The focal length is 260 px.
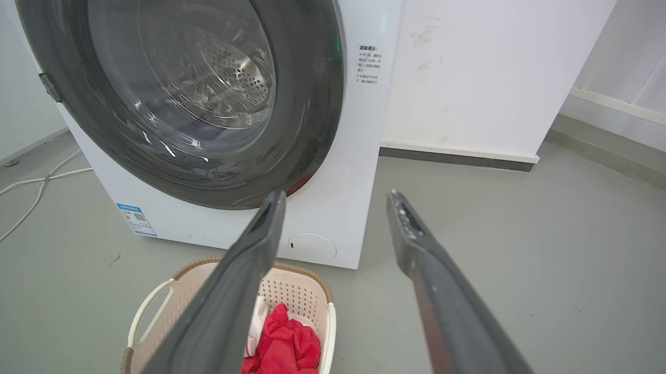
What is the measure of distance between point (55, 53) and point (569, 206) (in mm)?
1406

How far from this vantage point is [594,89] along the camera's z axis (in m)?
1.08

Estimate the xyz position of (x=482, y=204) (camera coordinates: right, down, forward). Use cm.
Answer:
(52.7, 7.3, 87.9)

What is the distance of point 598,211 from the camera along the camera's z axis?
85.9 centimetres

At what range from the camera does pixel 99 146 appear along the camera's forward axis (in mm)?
454

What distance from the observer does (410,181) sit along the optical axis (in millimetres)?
979

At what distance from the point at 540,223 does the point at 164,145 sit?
1.07 m

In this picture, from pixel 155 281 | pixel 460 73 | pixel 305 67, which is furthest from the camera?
pixel 460 73

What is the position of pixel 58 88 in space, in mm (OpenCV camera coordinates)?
(-448, -158, 393)

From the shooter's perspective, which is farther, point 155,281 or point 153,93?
point 155,281

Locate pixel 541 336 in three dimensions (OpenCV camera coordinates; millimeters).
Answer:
(464, 336, 532)

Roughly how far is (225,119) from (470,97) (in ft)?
2.74

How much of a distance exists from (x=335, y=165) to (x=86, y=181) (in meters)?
1.06

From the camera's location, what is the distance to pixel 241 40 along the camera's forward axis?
390 mm

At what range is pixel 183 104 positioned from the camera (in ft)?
1.55

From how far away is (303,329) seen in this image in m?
0.49

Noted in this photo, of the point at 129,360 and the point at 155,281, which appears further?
the point at 155,281

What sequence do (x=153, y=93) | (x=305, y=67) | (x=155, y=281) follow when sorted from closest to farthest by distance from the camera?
(x=305, y=67) → (x=153, y=93) → (x=155, y=281)

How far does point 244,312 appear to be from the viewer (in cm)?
7.0

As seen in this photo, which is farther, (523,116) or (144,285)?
(523,116)

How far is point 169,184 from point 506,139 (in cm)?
111.2

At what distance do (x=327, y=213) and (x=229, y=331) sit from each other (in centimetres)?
45.9

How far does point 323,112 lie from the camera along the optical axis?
0.33 metres
